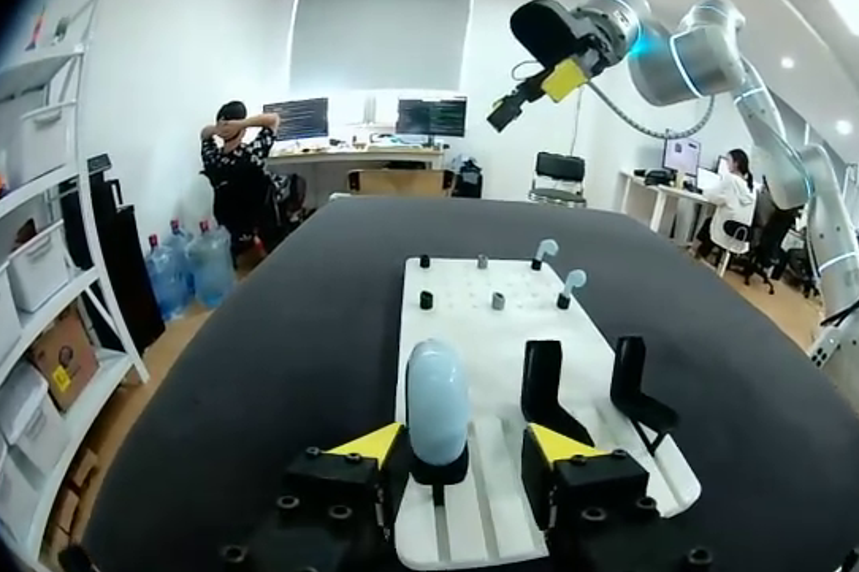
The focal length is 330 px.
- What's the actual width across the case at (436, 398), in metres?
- ~0.025 m
